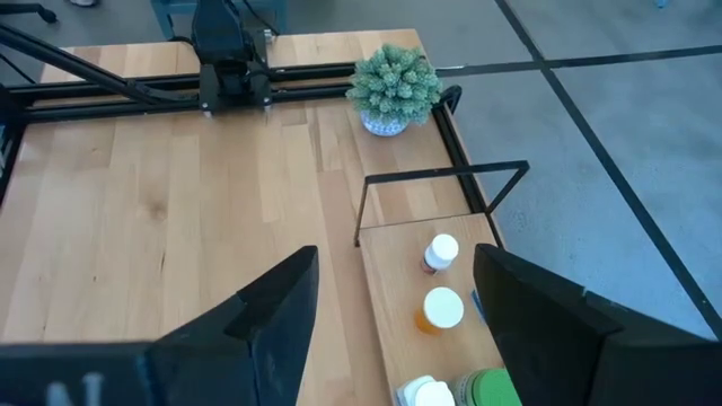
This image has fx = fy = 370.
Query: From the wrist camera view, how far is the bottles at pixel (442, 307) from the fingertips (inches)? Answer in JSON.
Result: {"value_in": 13}
